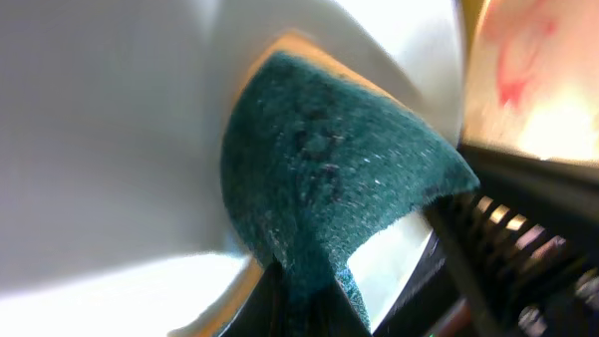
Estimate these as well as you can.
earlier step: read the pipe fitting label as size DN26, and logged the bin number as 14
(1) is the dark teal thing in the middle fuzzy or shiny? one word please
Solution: fuzzy
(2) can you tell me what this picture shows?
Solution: it's a blurry close-up of a dark teal, fuzzy-looking piece of material against a pale surface with a tan edge, with a dark ridged part on the right.
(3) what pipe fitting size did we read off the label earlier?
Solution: the label said DN26.
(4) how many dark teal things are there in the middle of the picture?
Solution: there's one dark teal thing.
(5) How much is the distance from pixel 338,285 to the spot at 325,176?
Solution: 3.0 cm.
